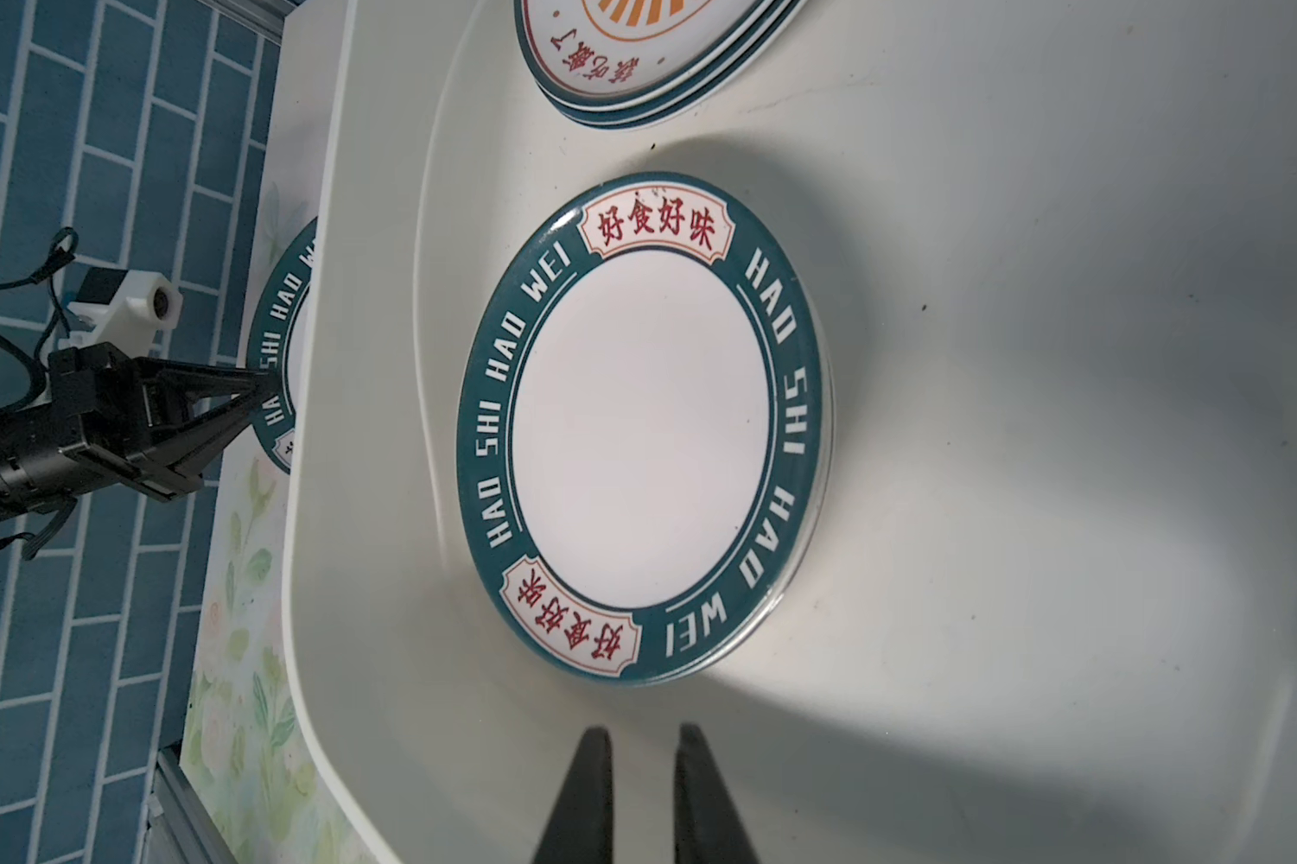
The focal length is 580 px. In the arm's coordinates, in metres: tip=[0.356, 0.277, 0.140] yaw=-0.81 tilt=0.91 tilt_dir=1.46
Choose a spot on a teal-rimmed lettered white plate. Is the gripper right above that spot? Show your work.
Teal-rimmed lettered white plate: pixel (645, 414)
Where the gripper would land: (865, 649)
Error right in the image ≈ -0.074 m
Error up in the image ≈ 0.077 m
Image right, in the arm's axes = (cos(yaw), sin(yaw)) = (cos(-0.81), sin(-0.81)) = (0.689, -0.724)
Image up, in the arm's axes = (-sin(yaw), cos(yaw)) = (0.724, 0.689)
Move = error right × image right + error up × image up = -0.074 × (0.689, -0.724) + 0.077 × (0.724, 0.689) = (0.005, 0.107) m
Target = tip + move = (0.356, 0.277) + (0.005, 0.107) = (0.361, 0.384) m
Distance to move = √(0.005² + 0.107²) = 0.107 m
Lined up (within 0.02 m)? 0.107 ≥ 0.02, so no
